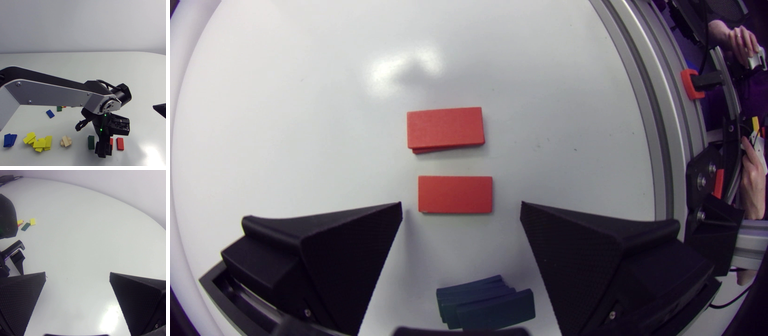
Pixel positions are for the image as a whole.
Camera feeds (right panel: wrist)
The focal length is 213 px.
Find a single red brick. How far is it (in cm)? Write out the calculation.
Position in the image: (454, 194)
Edge pixels: (418, 194), (492, 194)
Span in pixels = 492 − 418 = 74 px
Actual span ≈ 4.2 cm
Distance from the camera = focal length × actual span ÷ span in pixels = 213 × 4.2 ÷ 74 = 12.1 cm
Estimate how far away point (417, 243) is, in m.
0.118
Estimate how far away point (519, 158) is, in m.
0.125
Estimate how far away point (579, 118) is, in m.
0.129
